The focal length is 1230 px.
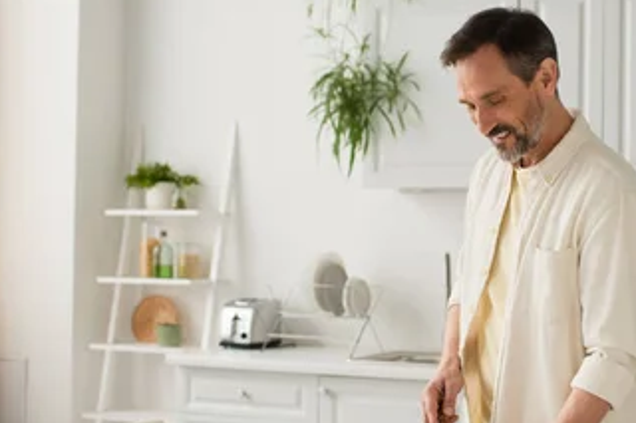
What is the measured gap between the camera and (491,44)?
2179mm

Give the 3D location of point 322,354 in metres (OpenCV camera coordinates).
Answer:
(0.02, 0.52, 4.48)

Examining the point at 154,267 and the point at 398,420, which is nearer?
the point at 398,420

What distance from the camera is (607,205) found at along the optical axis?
6.95 feet

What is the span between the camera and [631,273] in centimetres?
208

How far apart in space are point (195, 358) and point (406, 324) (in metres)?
0.83

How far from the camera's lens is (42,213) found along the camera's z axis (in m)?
5.20

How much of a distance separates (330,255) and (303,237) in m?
0.31

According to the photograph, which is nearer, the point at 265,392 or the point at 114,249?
the point at 265,392

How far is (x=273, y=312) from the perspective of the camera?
4.67 metres

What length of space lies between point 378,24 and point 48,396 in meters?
2.08

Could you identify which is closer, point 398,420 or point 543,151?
point 543,151

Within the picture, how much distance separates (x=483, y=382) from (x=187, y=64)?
3.16 m

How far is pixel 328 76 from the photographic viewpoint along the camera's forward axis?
181 inches

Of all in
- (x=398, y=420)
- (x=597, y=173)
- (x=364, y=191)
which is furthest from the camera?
(x=364, y=191)

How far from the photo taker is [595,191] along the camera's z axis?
2.15 m

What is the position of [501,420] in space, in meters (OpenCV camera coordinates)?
(0.34, 0.39, 2.25)

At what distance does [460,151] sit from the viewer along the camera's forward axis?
426cm

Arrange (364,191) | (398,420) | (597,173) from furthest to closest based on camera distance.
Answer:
(364,191), (398,420), (597,173)

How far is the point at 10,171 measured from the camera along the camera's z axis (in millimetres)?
5278

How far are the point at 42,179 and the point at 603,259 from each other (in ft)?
11.5

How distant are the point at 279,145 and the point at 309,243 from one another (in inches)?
16.6

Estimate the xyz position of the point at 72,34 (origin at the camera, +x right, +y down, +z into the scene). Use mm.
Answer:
(-1003, -724, 5150)
